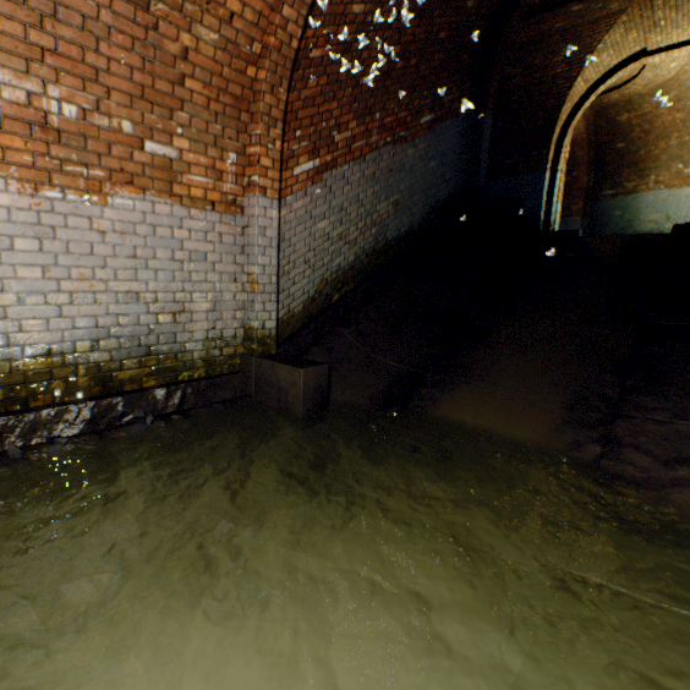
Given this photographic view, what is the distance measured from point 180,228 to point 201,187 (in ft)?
1.38

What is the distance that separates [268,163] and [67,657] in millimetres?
3738

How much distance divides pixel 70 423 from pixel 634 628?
3646 millimetres

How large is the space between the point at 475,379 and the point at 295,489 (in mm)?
2135

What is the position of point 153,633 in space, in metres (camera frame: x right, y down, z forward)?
(-0.92, 1.38, 1.88)

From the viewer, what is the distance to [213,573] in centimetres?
226

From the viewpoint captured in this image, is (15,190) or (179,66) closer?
(15,190)

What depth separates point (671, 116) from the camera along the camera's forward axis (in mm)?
11670

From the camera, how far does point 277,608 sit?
2044 millimetres

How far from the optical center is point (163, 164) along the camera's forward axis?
3220mm

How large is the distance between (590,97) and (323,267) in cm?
1005

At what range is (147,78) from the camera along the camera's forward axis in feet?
9.78

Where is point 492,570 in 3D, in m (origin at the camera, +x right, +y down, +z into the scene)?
(0.89, 1.36, 2.37)

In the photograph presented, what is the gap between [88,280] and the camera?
9.72 ft

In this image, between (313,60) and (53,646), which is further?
(313,60)

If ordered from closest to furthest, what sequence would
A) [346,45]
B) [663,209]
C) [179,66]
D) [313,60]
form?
[179,66] < [313,60] < [346,45] < [663,209]

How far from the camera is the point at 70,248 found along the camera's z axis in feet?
9.34

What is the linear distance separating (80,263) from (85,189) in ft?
1.78

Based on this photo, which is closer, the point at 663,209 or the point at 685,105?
the point at 685,105

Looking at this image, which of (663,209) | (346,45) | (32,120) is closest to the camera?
(32,120)

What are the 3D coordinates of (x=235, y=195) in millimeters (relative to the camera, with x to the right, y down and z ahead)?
(-1056, -1444, 3761)

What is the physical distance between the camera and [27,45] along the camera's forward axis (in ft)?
8.07

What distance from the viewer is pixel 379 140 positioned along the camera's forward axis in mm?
5254
